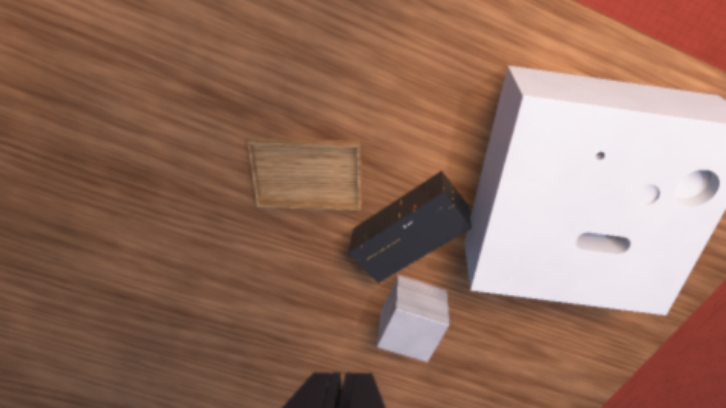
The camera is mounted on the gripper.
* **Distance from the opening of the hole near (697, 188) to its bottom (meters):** 0.013
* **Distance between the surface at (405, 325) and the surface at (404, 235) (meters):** 0.092
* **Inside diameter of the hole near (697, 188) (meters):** 0.030
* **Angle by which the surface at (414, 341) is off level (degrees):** 0
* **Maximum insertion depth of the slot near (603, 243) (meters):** 0.023
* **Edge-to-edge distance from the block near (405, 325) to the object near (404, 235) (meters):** 0.026
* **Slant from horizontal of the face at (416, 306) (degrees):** 89
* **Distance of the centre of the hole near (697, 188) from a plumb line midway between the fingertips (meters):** 0.230
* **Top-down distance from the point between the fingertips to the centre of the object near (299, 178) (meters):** 0.137
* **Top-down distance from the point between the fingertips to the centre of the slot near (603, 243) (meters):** 0.207
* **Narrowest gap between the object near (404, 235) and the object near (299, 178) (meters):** 0.014
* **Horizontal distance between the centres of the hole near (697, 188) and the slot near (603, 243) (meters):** 0.073
